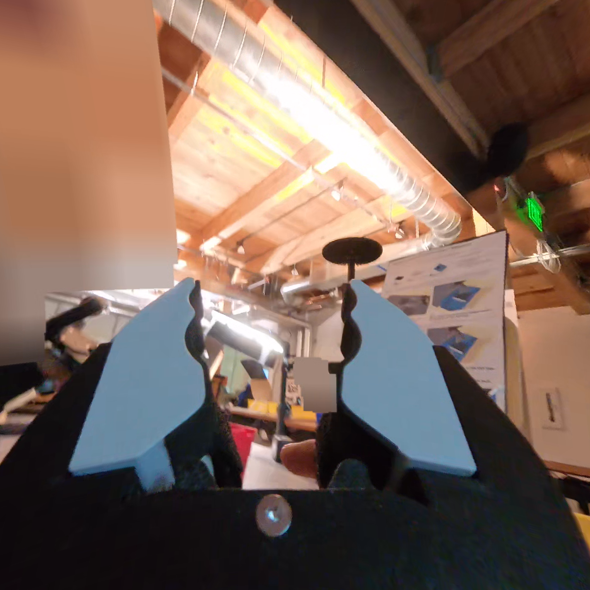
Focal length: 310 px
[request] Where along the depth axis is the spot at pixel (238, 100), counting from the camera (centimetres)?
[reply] 283 centimetres
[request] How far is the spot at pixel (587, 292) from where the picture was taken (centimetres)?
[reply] 533 centimetres
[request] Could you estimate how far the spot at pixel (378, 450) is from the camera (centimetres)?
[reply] 7 centimetres
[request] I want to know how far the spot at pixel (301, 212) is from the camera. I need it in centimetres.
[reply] 446 centimetres
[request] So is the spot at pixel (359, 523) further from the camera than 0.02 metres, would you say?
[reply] yes
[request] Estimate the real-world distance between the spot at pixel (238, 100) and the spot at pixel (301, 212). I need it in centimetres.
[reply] 183 centimetres
